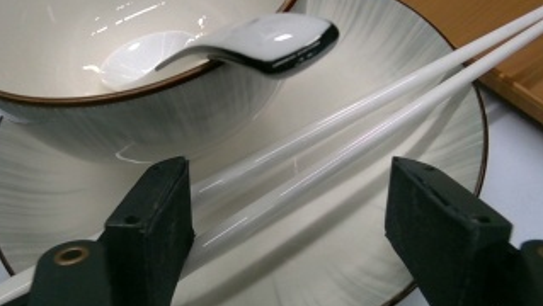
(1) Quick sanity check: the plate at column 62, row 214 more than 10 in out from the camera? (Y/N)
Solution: N
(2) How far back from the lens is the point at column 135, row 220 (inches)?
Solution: 2.6 in
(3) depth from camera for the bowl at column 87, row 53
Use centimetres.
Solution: 14.5 cm
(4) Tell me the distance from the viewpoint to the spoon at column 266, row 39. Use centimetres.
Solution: 6.8 cm
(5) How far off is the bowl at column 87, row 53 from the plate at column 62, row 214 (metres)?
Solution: 0.064 m
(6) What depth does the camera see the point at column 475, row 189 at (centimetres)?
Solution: 10.9 cm
